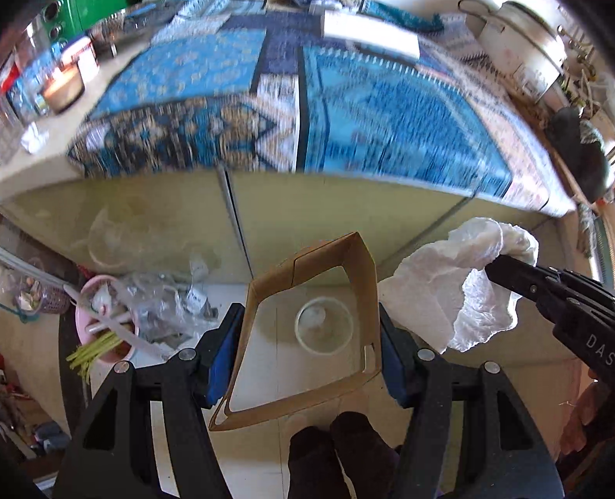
can see the brown cardboard sleeve ... Yes.
